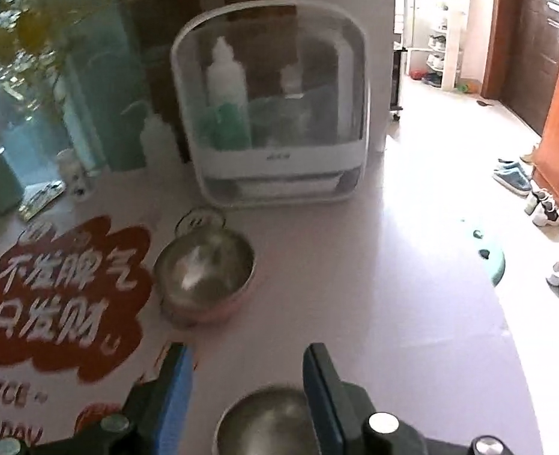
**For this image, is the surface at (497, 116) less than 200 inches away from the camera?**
Yes.

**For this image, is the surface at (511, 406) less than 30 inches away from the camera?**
Yes.

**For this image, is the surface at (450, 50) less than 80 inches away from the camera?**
No.

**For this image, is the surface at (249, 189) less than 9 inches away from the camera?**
No.

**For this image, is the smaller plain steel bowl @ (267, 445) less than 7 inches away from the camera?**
No.

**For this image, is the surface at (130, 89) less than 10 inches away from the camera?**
No.

